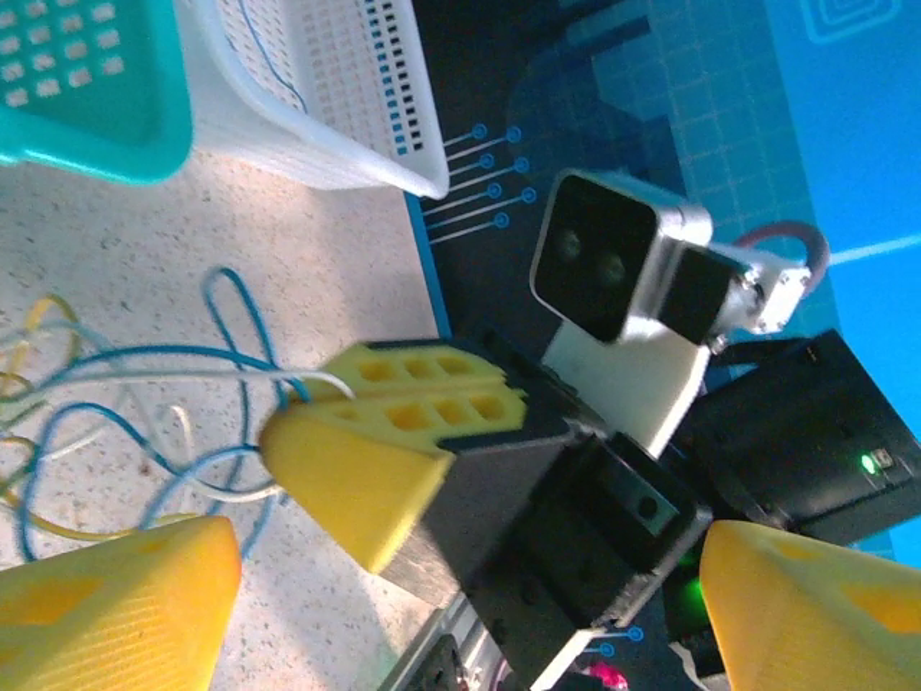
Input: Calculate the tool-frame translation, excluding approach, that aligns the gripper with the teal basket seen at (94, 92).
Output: left by 13.7 centimetres, up by 6.3 centimetres
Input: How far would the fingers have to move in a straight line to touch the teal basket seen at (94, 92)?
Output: ~21.2 centimetres
